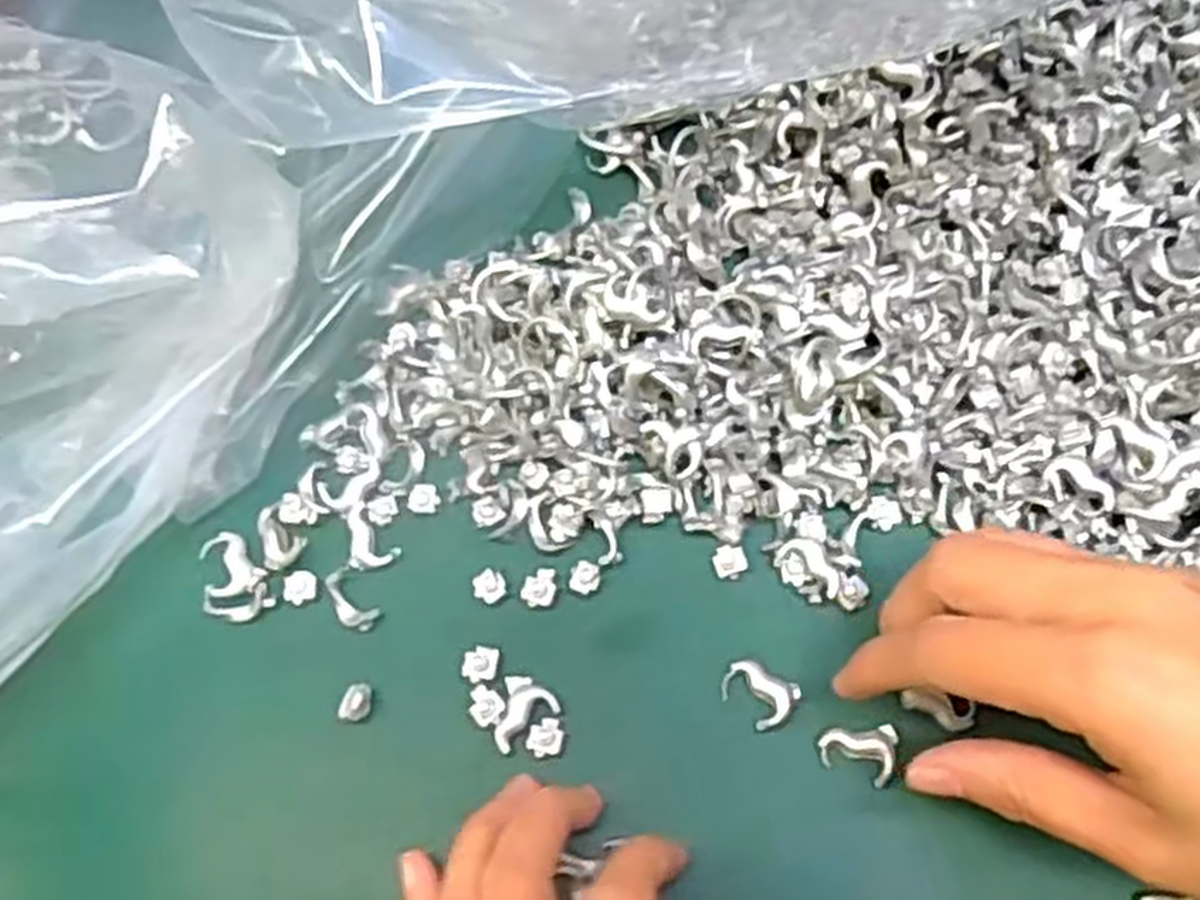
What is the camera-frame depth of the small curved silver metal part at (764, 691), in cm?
30.0
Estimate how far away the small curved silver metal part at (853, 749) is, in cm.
29.4
